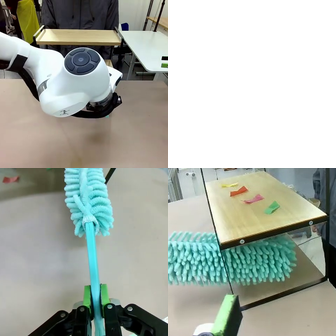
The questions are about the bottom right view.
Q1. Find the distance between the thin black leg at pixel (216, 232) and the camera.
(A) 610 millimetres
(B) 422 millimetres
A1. (B) 422 millimetres

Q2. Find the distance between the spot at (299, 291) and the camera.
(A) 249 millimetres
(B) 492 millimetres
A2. (B) 492 millimetres

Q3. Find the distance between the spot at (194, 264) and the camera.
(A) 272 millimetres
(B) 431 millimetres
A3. (B) 431 millimetres

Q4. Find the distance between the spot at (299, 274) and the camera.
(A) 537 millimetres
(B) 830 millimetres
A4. (A) 537 millimetres

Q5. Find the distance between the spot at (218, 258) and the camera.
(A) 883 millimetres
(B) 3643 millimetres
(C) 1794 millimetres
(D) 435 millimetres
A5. (D) 435 millimetres

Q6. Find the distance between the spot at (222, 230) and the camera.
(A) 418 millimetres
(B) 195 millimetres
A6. (A) 418 millimetres

